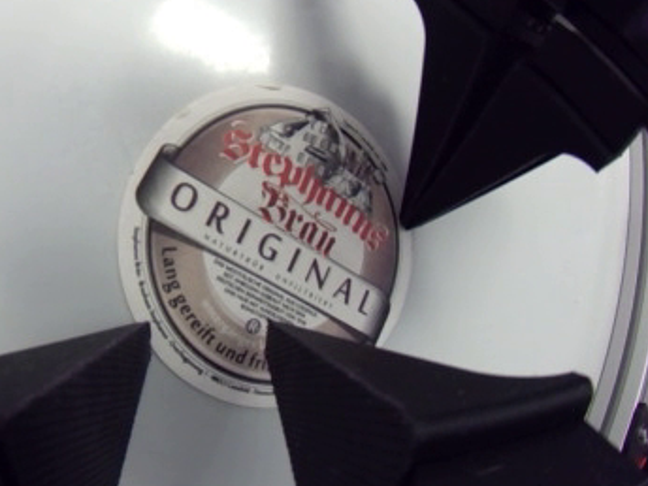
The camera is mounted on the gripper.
[request] i need the depth for the spot at pixel (330, 396)
Give it in cm. Digits only.
[reply] 6.6
[request] What's the z-distance of the spot at pixel (185, 266) from the camera (cm)? Digits only.
[reply] 11.3
[request] I'd like to know the distance between the spot at pixel (121, 185) and the spot at pixel (185, 266). Give it in cm. Digits only.
[reply] 2.9
